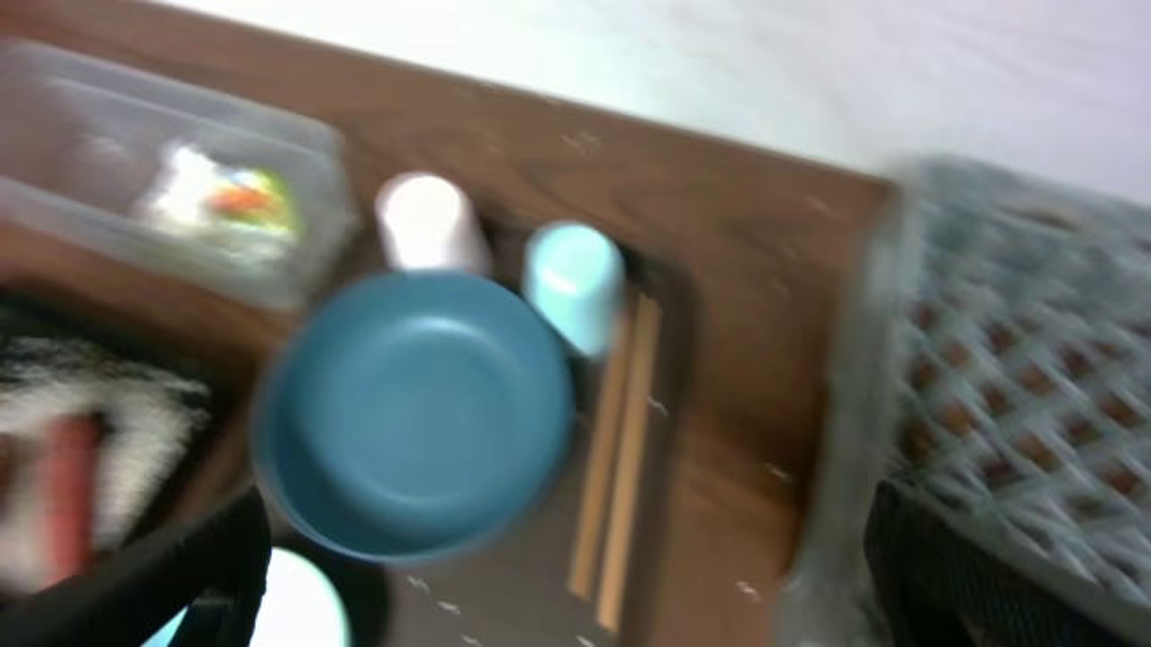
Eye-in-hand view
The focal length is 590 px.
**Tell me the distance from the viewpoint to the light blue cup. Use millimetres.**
390 mm

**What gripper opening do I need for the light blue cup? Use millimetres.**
70 mm

